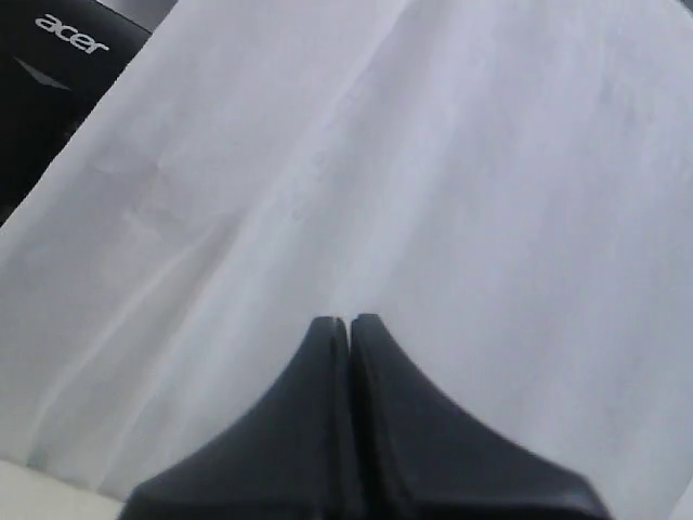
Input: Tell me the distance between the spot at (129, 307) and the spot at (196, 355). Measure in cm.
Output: 10 centimetres.
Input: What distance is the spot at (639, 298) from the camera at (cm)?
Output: 79 centimetres.
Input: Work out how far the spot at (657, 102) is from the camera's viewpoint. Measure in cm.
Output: 83 centimetres.
